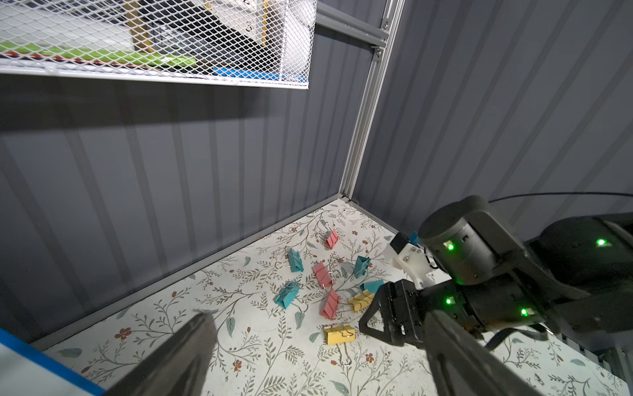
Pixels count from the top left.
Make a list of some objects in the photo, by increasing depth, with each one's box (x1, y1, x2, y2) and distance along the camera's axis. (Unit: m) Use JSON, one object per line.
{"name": "white wire mesh basket", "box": [0, 0, 316, 88], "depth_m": 0.264}
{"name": "teal binder clip", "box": [275, 281, 300, 309], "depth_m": 0.417}
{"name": "red binder clip", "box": [320, 288, 340, 320], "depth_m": 0.433}
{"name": "red binder clip", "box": [313, 261, 333, 289], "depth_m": 0.469}
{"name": "teal binder clip", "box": [353, 255, 370, 279], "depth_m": 0.483}
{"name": "teal binder clip", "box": [288, 248, 304, 272], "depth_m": 0.487}

